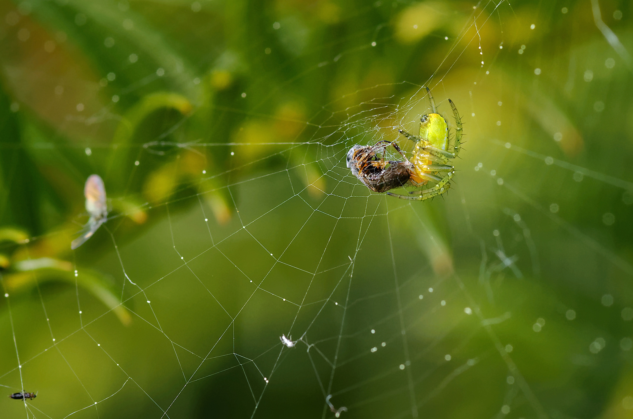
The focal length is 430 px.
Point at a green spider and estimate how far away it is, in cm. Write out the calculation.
Pixel: (432, 153)
Edge pixels: (422, 200), (449, 100)
Span in pixels = sqrt((449 - 422)^2 + (200 - 100)^2) = 104 px
Real span: about 1.1 cm
Depth = focal length * real span / span in pixels = 430 * 1.1 / 104 = 4.5 cm
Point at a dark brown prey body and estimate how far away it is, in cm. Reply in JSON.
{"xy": [378, 167], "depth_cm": 4.8}
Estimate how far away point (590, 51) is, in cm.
5.0
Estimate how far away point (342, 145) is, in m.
0.05
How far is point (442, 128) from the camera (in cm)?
4.4
